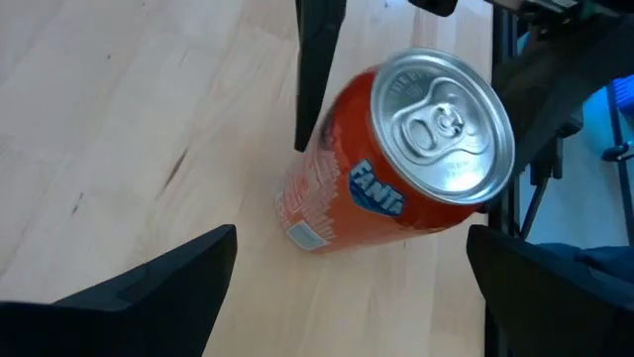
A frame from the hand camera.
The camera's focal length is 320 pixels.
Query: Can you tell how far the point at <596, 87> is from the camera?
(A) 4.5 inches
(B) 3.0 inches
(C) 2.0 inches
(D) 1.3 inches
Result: A
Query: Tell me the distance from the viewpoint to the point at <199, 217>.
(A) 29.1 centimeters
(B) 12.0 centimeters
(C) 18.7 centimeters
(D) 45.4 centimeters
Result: C
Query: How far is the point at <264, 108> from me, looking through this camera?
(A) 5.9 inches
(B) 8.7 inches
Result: B
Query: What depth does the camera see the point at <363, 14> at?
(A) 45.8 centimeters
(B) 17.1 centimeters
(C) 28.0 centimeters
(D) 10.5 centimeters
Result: C
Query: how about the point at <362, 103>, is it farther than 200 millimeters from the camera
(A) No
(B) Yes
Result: A
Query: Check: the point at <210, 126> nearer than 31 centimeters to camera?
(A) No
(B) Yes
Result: B
